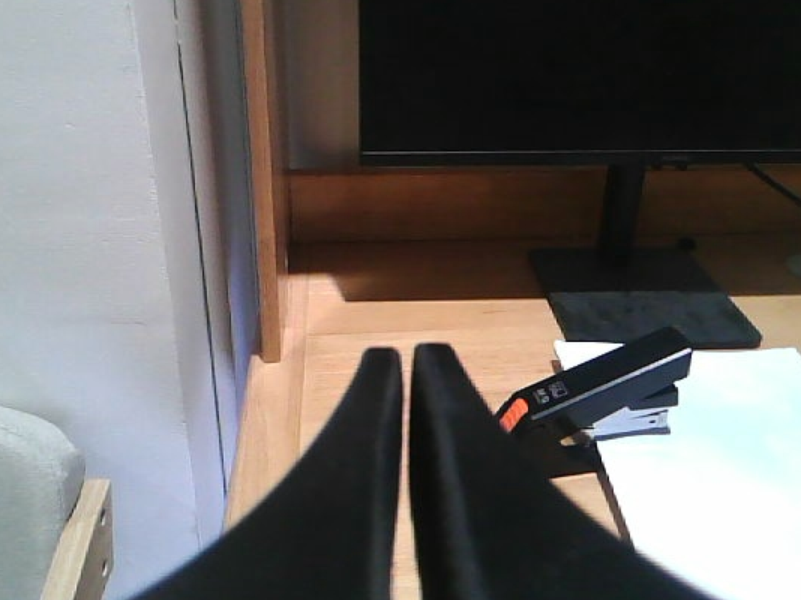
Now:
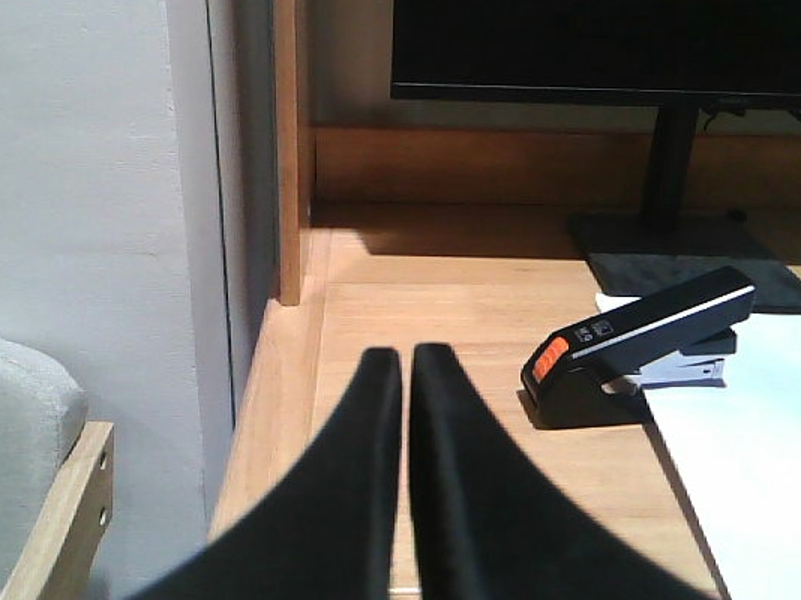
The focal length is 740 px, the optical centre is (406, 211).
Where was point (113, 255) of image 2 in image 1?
[103, 326]
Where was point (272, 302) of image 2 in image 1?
[255, 358]
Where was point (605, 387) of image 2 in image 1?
[563, 441]
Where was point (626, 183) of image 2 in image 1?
[584, 216]
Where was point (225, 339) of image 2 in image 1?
[211, 387]
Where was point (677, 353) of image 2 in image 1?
[625, 408]
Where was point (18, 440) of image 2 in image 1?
[23, 505]
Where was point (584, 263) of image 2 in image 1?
[545, 302]
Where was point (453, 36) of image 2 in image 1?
[416, 108]
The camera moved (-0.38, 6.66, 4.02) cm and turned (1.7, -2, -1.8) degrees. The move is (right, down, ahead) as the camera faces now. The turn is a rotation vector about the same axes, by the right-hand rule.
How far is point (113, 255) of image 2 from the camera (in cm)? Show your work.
Same point in image 1: (103, 326)
Lens distortion: small
Without the rotation = (103, 326) rotated by (-1.7, 2, 1.8) degrees = (128, 338)
Shift in y = 338 - 255 = 83 px
Pixels from centre = 338 - 211 = 127 px
Depth = (focal length * move down - pixels from centre * move ahead) / shift = (740 * 6.66 - 127 * 4.02) / 83 = (4928.4 - 510.54) / 83 = 4417.86 / 83 = 53.2 cm
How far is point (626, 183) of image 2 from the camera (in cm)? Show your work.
Same point in image 1: (584, 216)
Lens distortion: small
Without the rotation = (584, 216) rotated by (-1.7, 2, 1.8) degrees = (611, 244)
Shift in y = 244 - 183 = 61 px
Pixels from centre = 244 - 211 = 33 px
Depth = (focal length * move down - pixels from centre * move ahead) / shift = (740 * 6.66 - 33 * 4.02) / 61 = (4928.4 - 132.66) / 61 = 4795.74 / 61 = 78.6 cm
